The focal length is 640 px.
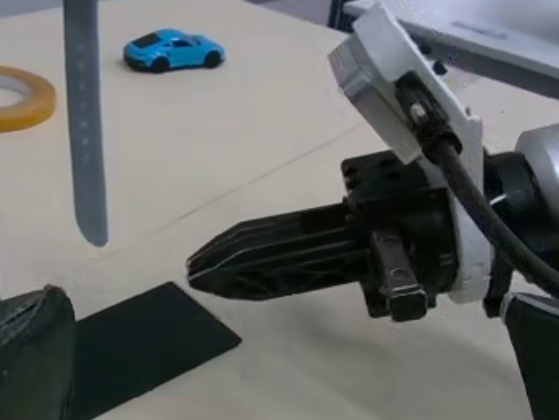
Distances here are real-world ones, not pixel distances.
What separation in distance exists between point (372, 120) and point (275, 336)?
12.7cm

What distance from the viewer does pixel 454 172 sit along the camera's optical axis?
0.20m

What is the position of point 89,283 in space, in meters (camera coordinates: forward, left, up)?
(0.321, 0.098, -0.038)

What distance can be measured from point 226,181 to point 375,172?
19.1 centimetres

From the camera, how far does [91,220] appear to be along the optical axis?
0.723ft

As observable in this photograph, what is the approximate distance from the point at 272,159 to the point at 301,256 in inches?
9.09

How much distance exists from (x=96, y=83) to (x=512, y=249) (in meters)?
0.14

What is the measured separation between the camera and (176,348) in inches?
11.27

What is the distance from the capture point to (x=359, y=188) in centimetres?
25.3

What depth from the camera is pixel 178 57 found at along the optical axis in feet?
1.98

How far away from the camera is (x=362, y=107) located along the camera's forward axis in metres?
0.22

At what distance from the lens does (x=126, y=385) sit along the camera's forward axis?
26.2 cm

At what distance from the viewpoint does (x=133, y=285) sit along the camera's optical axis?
325 millimetres

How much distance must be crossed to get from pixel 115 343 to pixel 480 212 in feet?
0.56

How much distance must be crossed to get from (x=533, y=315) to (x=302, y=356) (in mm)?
214

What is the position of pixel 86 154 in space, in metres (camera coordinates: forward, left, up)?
(0.206, 0.063, 0.018)

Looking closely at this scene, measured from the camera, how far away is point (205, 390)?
26.9 centimetres

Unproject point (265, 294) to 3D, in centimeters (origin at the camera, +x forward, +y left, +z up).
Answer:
(26.6, 0.6, -3.6)
